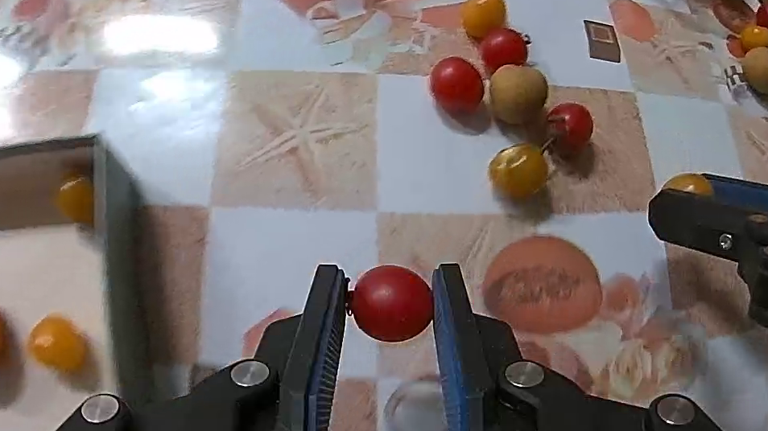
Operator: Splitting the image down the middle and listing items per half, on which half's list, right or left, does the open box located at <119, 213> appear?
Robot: Left.
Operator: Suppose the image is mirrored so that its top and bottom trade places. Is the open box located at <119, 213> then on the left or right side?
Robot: Left.
